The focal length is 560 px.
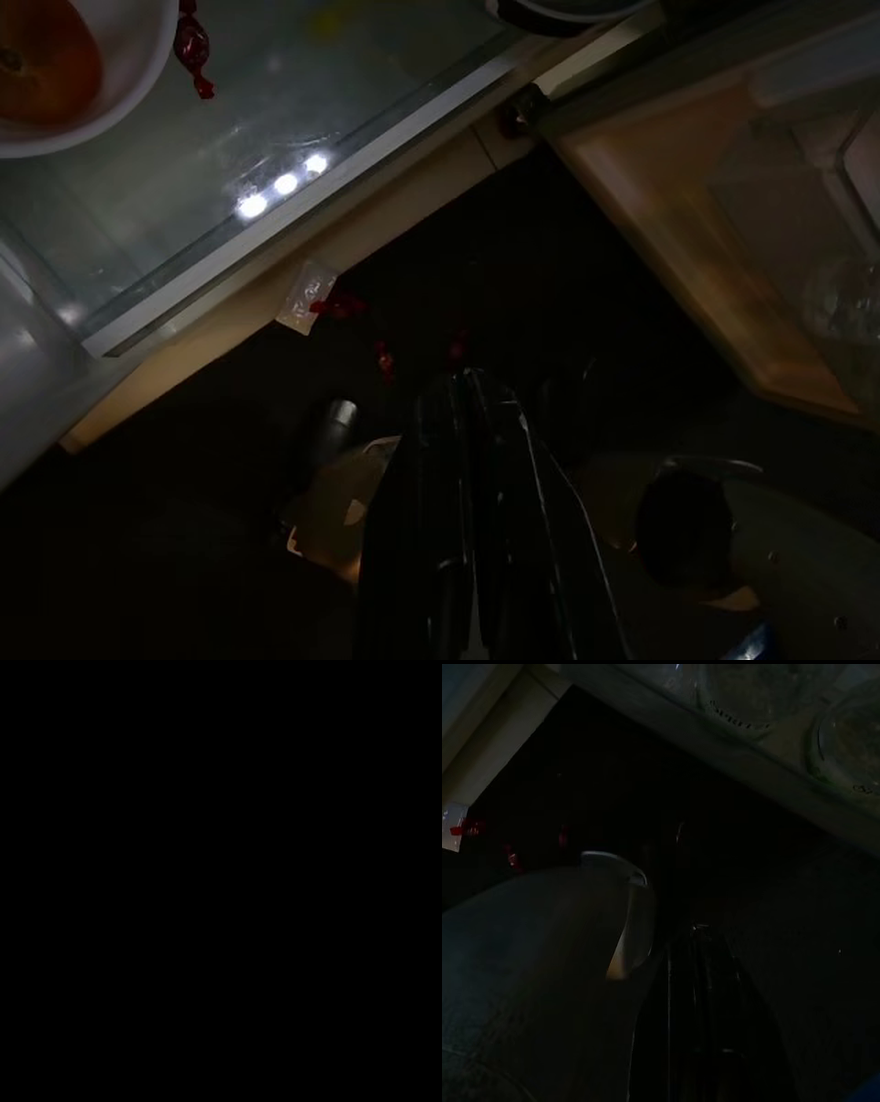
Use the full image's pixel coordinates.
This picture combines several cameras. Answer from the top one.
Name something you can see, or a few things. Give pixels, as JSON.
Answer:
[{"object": "white bowl", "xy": [133, 79]}]

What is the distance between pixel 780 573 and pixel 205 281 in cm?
32.1

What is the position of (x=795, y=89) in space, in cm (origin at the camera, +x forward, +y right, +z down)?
(28.8, 18.1, -12.3)

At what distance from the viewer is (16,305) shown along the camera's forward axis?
22.1cm

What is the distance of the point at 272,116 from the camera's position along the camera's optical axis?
405 mm

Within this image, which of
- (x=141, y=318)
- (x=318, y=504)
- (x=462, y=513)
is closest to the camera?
(x=462, y=513)

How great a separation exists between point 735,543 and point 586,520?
0.31 m

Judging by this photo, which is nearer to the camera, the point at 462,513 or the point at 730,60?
the point at 462,513

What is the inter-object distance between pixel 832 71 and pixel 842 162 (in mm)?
61

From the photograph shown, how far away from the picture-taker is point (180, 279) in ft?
0.78

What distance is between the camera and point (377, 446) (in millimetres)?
557

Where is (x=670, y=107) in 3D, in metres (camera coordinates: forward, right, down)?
(0.384, 0.155, -0.152)

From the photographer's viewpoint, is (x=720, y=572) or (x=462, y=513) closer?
(x=462, y=513)

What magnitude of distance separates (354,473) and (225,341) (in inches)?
9.42

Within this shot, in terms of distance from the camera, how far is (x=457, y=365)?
732mm

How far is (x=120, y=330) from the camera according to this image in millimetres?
230

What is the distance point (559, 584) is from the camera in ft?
0.20

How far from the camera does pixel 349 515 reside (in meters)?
0.45
